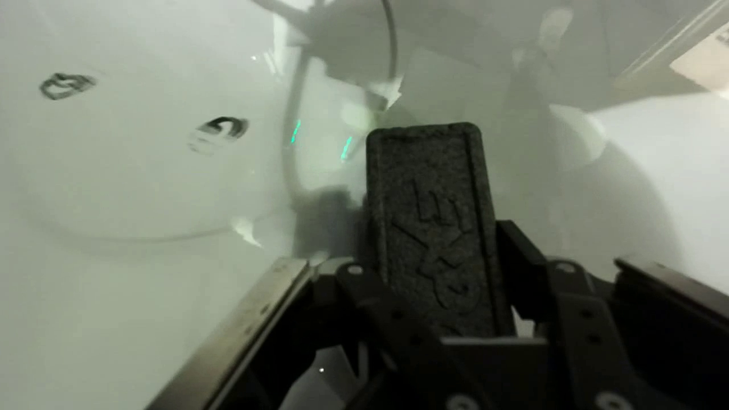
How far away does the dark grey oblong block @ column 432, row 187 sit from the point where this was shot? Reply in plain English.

The depth is 15.9 cm.

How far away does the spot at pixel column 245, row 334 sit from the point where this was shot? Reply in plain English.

9.4 cm.

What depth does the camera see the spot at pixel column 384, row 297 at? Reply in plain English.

Roughly 10.3 cm from the viewpoint.

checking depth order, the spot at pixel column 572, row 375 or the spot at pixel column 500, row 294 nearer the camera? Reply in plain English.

The nearer one is the spot at pixel column 572, row 375.

